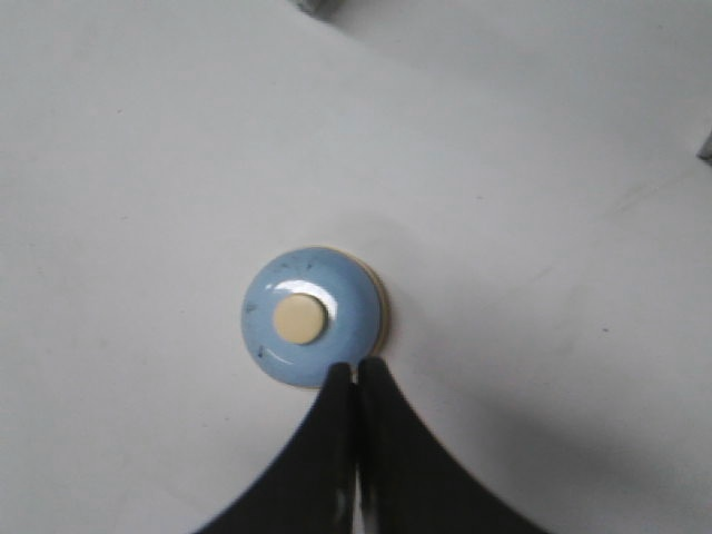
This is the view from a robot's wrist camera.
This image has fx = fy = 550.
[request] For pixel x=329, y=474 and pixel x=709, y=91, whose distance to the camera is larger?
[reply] pixel x=709, y=91
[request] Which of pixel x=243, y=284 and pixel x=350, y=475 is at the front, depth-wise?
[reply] pixel x=350, y=475
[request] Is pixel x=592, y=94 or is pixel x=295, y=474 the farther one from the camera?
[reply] pixel x=592, y=94
